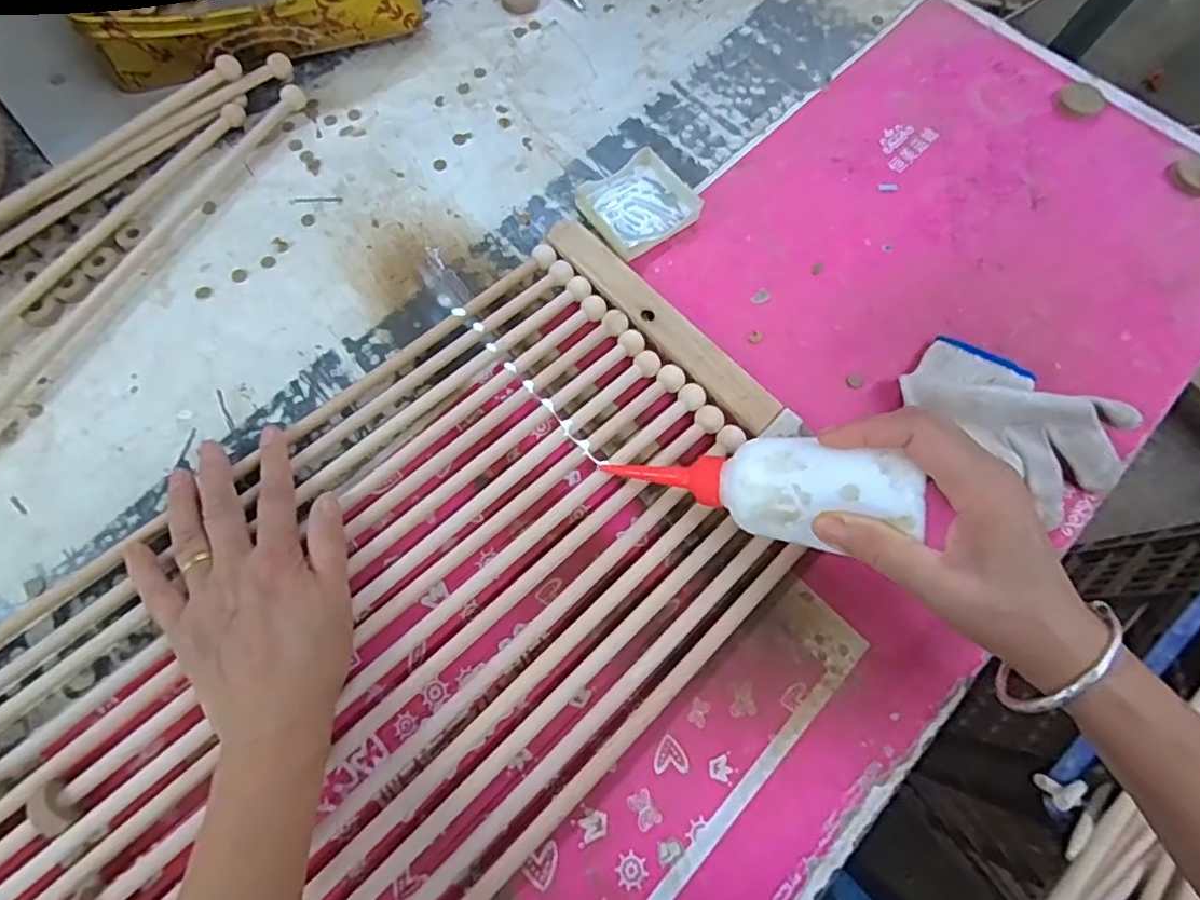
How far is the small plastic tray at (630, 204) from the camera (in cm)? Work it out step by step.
Opposite edges: (598, 233), (681, 179)
Actual size ≈ 7.9 cm
Size in the image = √((681 - 598)² + (233 - 179)²) = 99 px
Focal length ≈ 620 px
Distance from the camera = focal length × actual size / size in the image = 620 × 7.9 / 99 = 49.5 cm
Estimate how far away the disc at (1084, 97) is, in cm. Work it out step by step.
Opposite edges: (1056, 101), (1107, 102)
Actual size ≈ 4.4 cm
Size in the image = √((1107 - 1056)² + (102 - 101)²) = 51 px
Distance from the camera = focal length × actual size / size in the image = 620 × 4.4 / 51 = 53.5 cm
